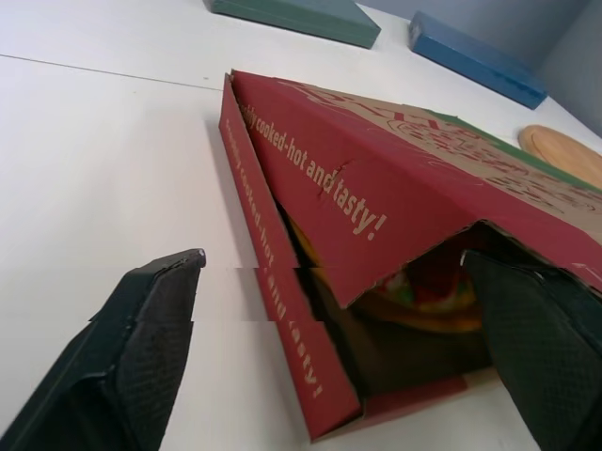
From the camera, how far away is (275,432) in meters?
0.134

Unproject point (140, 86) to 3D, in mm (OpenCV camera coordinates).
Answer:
(-115, -99, 261)

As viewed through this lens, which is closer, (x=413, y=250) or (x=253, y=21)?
(x=413, y=250)

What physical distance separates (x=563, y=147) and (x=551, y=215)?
0.478 meters

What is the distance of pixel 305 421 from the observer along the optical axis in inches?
5.50

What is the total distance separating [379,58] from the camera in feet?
1.637

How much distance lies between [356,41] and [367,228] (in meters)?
0.452

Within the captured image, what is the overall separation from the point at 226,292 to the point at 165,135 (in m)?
0.121

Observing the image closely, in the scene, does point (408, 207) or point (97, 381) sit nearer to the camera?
point (97, 381)

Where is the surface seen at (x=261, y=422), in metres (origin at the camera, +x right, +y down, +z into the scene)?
(-0.015, 0.073, 0.135)

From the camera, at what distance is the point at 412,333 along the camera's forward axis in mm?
148

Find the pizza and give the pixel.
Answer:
(425,299)

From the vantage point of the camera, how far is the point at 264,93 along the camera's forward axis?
0.188 meters

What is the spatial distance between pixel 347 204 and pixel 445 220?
0.041 meters

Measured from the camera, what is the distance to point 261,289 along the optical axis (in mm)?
179

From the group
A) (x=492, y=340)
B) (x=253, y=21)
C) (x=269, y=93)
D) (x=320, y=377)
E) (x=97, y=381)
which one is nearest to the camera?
(x=97, y=381)

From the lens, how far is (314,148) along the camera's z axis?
146 mm

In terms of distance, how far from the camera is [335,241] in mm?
129
